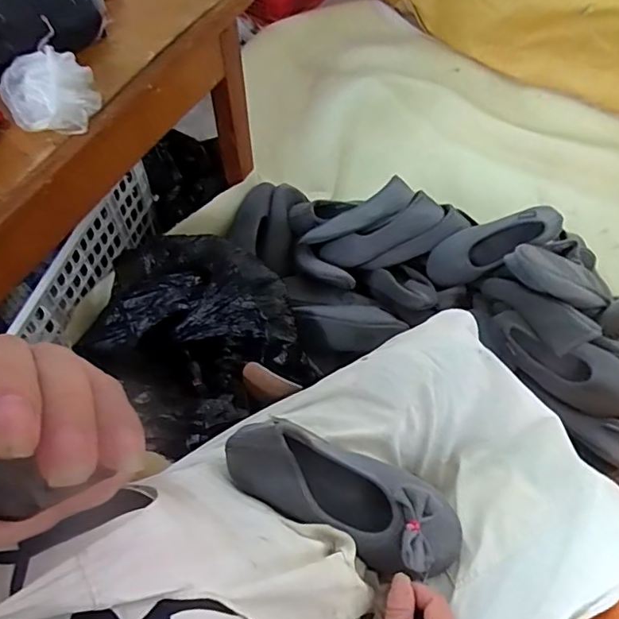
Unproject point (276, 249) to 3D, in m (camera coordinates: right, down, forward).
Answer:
(-0.067, -0.122, 1.094)

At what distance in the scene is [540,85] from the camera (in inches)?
58.48

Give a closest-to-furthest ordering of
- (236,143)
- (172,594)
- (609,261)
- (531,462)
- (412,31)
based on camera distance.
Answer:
(172,594) < (531,462) < (236,143) < (609,261) < (412,31)

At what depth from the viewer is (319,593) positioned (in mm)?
406

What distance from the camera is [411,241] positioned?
3.307ft

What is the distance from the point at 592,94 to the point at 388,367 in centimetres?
125.2

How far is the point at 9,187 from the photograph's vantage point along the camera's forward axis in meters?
0.571

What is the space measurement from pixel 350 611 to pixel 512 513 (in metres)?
0.201

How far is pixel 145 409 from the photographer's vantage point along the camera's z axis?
737 millimetres

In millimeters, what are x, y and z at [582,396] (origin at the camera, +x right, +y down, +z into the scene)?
(436, 138, 858)

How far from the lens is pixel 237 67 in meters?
0.809

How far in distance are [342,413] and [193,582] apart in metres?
0.288

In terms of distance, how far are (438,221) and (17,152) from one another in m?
0.693

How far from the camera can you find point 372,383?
58.8 centimetres

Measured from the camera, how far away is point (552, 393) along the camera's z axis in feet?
2.858

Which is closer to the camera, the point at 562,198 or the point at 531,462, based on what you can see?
the point at 531,462

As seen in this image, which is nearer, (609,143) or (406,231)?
(406,231)

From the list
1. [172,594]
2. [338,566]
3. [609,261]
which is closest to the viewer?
[172,594]

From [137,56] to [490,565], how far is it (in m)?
0.710

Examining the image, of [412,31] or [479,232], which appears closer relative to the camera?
[479,232]

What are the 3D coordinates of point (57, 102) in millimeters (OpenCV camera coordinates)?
(-277, -227, 585)

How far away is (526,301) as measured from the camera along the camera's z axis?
35.23 inches

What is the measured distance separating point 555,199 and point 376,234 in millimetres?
577
